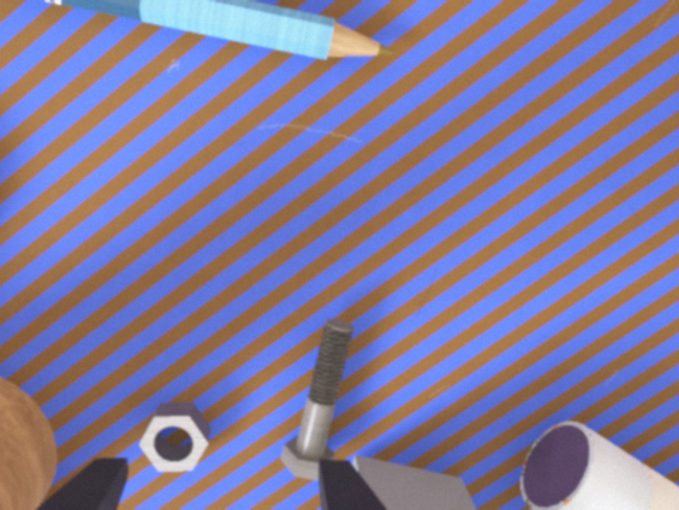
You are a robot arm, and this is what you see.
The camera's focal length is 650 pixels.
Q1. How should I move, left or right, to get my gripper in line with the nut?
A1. Should be left.

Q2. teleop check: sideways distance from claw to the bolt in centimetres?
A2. My estimate is 2.3 centimetres right.

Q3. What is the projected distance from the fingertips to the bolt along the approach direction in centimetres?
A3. It's 3.2 centimetres.

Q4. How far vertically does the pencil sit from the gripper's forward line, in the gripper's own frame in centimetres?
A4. Nudge it 9.4 centimetres up.

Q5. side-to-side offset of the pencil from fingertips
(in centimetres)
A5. Just about 0.5 centimetres right.

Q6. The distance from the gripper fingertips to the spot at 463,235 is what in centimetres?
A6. I'd put it at 8.4 centimetres.

